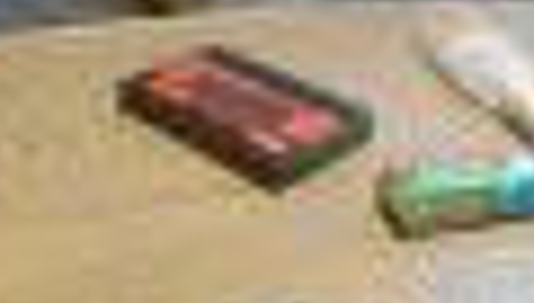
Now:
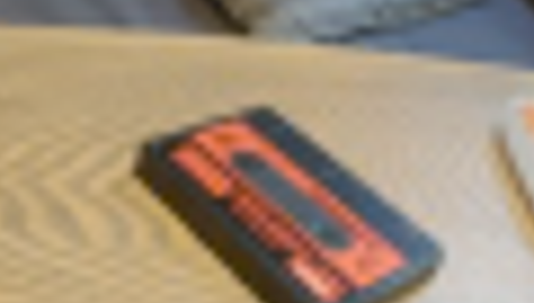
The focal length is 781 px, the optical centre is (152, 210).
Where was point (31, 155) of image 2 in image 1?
[34, 110]
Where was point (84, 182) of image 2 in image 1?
[79, 119]
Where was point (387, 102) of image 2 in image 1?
[321, 36]
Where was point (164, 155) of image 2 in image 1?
[137, 87]
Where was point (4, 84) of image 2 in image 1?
[4, 71]
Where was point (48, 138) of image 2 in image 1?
[47, 98]
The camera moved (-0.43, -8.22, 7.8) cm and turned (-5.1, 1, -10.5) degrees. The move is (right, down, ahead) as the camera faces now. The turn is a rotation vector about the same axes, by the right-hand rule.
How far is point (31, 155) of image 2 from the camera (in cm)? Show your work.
Match in image 1: (34, 110)
Lens distortion: small
Without the rotation = (34, 110) rotated by (5.1, -1, 10.5) degrees = (45, 17)
Parallax in y = 17 − 155 = -138 px
Pixels from centre = 17 − 210 = -193 px
Depth = (focal length × move down − pixels from centre × move ahead) / parallax = (781 × (-8.22) − (-193) × 7.8) / (-138) = (-6419.82 − (-1505.4)) / (-138) = -4914.42 / (-138) = 35.6 cm
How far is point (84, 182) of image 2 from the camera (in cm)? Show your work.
Match in image 1: (79, 119)
Lens distortion: small
Without the rotation = (79, 119) rotated by (5.1, -1, 10.5) degrees = (89, 34)
Parallax in y = 34 − 182 = -148 px
Pixels from centre = 34 − 210 = -176 px
Depth = (focal length × move down − pixels from centre × move ahead) / parallax = (781 × (-8.22) − (-176) × 7.8) / (-148) = (-6419.82 − (-1372.8)) / (-148) = -5047.02 / (-148) = 34.1 cm
